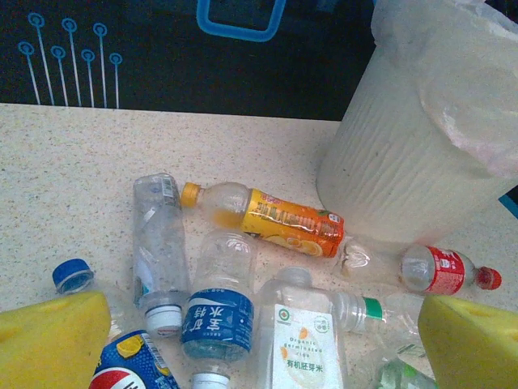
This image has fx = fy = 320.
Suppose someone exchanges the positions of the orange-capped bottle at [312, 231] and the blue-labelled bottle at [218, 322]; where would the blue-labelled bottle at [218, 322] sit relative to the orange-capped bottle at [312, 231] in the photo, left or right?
right
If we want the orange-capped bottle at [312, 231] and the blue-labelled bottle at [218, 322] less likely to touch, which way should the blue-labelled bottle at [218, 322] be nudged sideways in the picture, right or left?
left
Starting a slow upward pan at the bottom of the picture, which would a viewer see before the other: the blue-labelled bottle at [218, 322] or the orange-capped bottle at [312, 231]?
the blue-labelled bottle
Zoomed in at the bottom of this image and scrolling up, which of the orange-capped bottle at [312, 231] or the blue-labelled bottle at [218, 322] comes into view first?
the blue-labelled bottle
